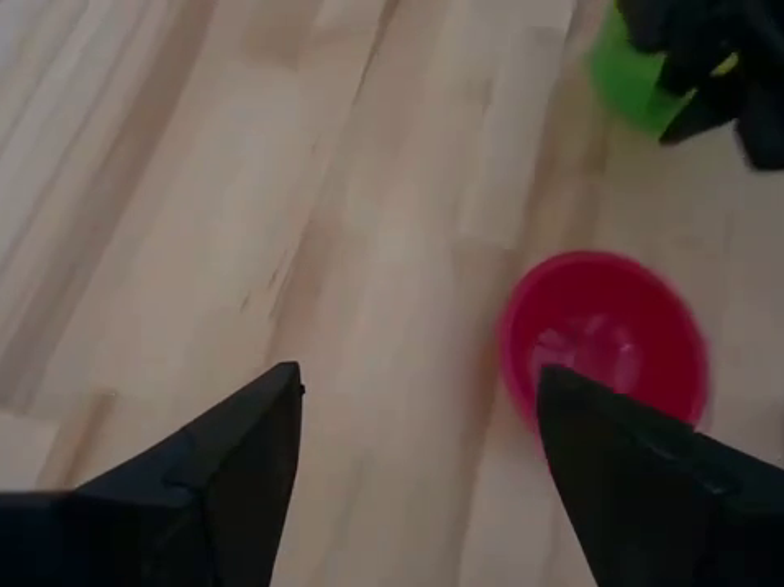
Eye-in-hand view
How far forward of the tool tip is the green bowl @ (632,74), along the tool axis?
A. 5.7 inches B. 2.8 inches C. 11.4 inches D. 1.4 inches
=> C.
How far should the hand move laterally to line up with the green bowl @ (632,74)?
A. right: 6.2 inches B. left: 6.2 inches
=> A.
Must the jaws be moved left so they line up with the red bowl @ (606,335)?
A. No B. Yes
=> A.
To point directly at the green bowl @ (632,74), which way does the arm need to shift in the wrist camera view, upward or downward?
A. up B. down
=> A.
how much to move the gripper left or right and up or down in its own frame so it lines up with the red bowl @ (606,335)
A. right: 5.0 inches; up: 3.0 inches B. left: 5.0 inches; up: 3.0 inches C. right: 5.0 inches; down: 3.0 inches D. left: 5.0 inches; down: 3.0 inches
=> C.
